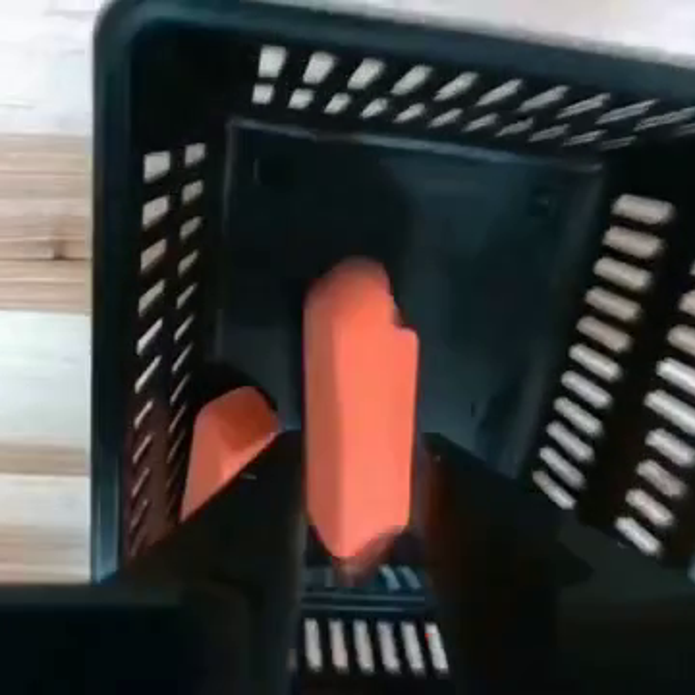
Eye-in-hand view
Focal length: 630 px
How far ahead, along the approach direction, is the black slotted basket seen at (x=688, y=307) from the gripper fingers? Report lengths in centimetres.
Roughly 1.4 cm
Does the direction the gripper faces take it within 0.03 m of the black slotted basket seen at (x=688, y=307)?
No
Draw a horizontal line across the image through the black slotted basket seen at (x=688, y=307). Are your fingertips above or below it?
Below
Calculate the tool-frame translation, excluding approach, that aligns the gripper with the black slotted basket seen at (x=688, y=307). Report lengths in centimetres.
Right: 6.1 cm / up: 2.3 cm
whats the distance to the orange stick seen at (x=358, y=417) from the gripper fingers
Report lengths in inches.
Roughly 0.3 in
